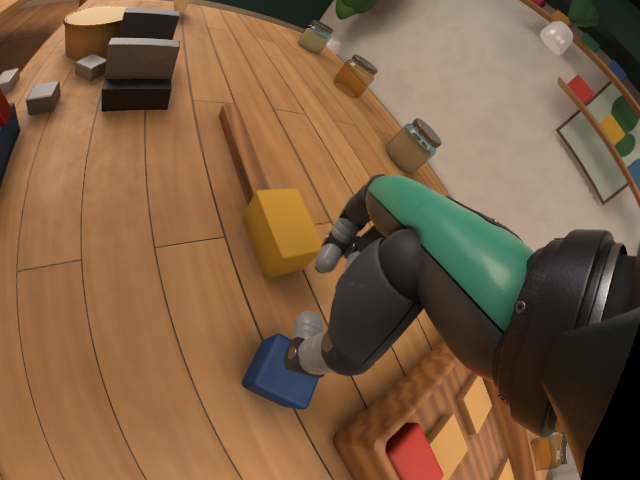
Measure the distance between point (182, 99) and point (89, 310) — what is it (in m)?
0.388

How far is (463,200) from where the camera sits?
103.92 inches

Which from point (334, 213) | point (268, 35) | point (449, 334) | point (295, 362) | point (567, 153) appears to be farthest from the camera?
point (567, 153)

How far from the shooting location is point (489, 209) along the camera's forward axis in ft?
7.917

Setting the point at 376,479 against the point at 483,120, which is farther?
the point at 483,120

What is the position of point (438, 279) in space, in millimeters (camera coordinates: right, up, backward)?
(38, -13, -77)

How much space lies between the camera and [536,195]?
1.973 meters

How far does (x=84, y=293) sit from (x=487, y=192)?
3085mm

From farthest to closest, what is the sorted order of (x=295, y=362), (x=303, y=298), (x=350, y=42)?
(x=350, y=42), (x=303, y=298), (x=295, y=362)

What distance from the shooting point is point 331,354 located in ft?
0.386

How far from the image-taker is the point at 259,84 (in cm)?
54.1

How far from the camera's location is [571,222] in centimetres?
170.4

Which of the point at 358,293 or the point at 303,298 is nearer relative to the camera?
the point at 358,293

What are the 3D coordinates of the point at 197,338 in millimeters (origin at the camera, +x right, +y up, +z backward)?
(-125, -101, -232)

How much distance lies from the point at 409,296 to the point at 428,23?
392.2 centimetres

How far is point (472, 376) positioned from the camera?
396 millimetres

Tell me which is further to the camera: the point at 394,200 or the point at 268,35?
the point at 268,35

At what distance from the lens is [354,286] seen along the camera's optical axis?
103 mm

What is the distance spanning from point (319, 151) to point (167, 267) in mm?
376

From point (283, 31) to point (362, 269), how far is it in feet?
4.223

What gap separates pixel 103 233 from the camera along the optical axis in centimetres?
22.1

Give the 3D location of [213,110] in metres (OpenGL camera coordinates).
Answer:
(-0.197, 0.239, -0.412)

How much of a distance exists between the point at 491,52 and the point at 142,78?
3322 millimetres
